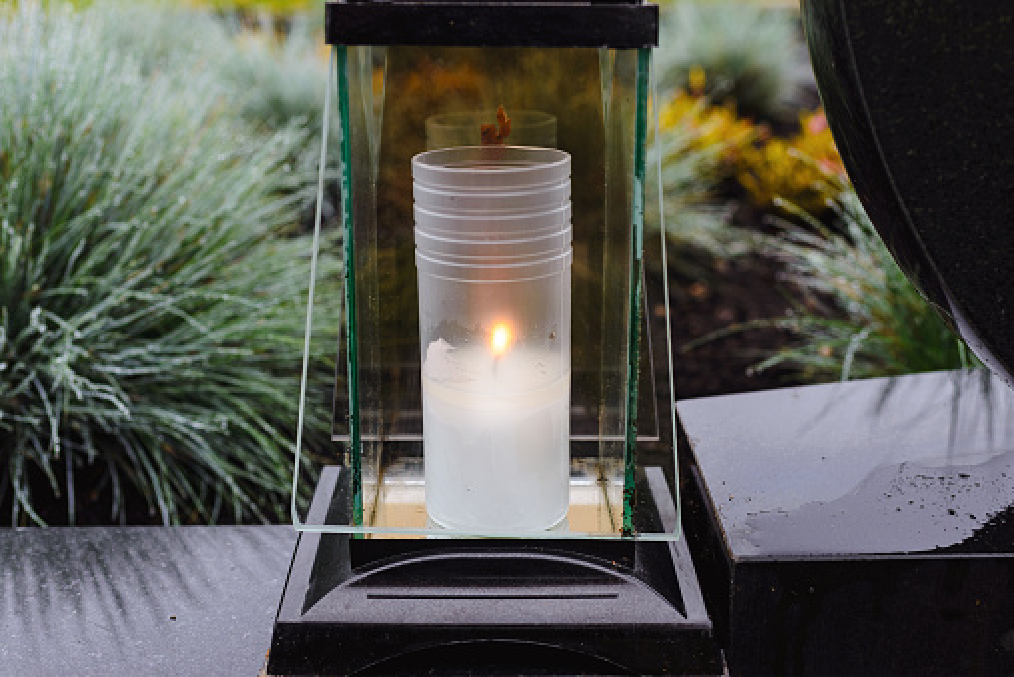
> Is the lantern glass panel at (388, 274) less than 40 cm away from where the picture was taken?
no
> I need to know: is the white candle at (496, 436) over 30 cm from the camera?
yes
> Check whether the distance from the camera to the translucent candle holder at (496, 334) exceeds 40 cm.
yes
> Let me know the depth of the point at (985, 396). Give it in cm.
The camera sees the point at (985, 396) at a depth of 89.8 cm.
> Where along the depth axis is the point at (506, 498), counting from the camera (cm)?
In camera coordinates, the point at (506, 498) has a depth of 71.7 cm.
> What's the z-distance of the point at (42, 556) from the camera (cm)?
In camera coordinates, the point at (42, 556) has a depth of 87.3 cm.
